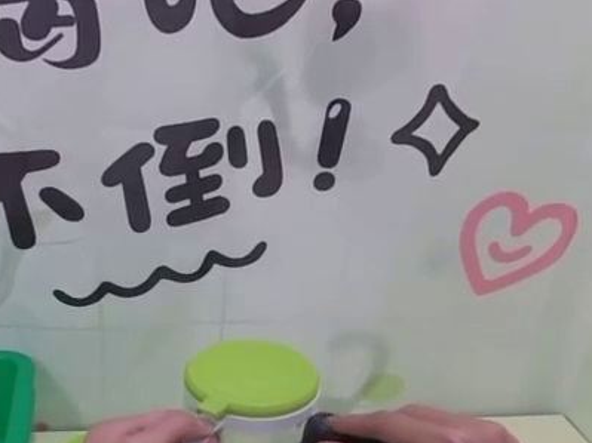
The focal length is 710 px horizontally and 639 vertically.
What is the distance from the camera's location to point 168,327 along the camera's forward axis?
0.68 m

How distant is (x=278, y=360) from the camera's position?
445 millimetres

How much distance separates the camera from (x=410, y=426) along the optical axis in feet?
1.24

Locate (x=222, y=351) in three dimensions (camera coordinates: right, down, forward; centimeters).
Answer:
(-4.6, 9.2, 44.9)

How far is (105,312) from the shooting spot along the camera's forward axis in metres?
0.65

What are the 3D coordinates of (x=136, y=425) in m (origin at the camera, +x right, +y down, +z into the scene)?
(-0.090, 0.128, 0.386)

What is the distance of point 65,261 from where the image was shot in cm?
61.9

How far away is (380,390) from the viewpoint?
753 millimetres

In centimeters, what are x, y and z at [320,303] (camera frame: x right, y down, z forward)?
(2.5, 8.9, 70.9)

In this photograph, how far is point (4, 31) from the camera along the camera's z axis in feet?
1.75

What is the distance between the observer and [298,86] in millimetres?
615

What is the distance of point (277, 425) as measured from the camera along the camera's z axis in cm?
43.7
